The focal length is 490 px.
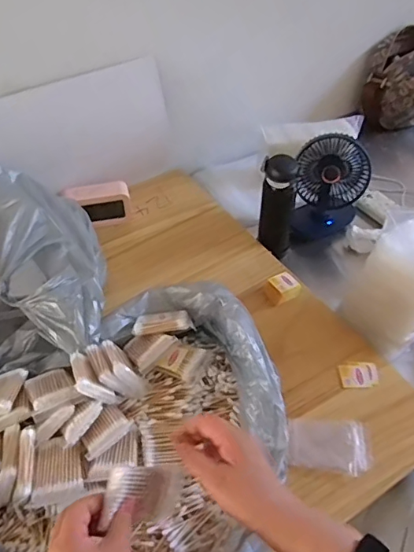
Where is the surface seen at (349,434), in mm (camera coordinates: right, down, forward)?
(201, 224, 711)

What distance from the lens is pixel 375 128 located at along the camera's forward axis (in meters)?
1.396

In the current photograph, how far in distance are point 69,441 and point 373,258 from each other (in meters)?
0.515

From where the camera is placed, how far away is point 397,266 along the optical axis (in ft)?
2.450

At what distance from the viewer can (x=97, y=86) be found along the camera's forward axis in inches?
40.71

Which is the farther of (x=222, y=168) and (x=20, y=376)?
(x=222, y=168)

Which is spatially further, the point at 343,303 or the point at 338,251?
the point at 338,251

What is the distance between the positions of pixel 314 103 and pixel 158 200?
61.1cm

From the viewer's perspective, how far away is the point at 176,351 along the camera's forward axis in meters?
0.693

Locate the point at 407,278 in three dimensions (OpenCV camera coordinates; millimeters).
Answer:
(297, 4, 746)

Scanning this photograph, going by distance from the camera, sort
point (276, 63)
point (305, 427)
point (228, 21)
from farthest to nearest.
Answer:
point (276, 63) > point (228, 21) > point (305, 427)

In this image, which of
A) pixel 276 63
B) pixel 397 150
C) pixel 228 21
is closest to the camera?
pixel 228 21

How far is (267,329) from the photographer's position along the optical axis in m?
0.836

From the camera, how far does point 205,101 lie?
106.9cm

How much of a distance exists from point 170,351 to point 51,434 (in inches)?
7.42

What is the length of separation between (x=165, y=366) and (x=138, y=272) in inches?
13.89

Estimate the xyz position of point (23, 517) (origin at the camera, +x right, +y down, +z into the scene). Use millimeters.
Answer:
(-213, 280, 571)

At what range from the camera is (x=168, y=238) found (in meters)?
1.001

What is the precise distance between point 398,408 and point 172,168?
0.708m

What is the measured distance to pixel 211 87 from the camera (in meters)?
1.056

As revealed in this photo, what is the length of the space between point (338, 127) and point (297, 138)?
0.342 ft

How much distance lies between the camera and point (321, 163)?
3.361ft

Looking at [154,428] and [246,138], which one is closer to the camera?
[154,428]
